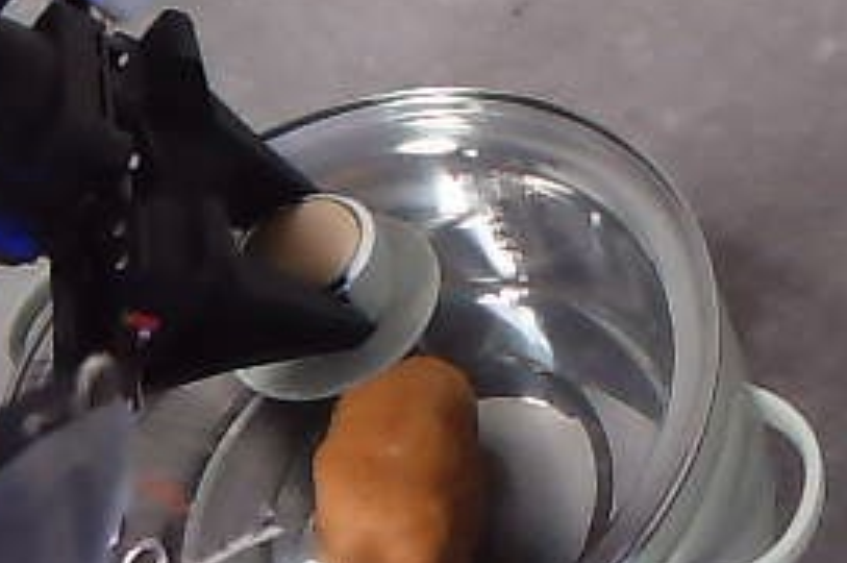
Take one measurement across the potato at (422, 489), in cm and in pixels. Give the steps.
Actual size ≈ 5.8 cm
Endpoints: (314, 489), (486, 489)
Apparent size = 486 - 314 = 172 px
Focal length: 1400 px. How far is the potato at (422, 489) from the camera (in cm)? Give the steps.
Depth = focal length × actual size / apparent size = 1400 × 5.8 / 172 = 47.2 cm
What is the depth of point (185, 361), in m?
0.37
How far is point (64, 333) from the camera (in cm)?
35.9
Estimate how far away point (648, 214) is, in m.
0.47
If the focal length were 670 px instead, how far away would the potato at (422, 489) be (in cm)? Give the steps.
Depth = focal length × actual size / apparent size = 670 × 5.8 / 172 = 22.6 cm
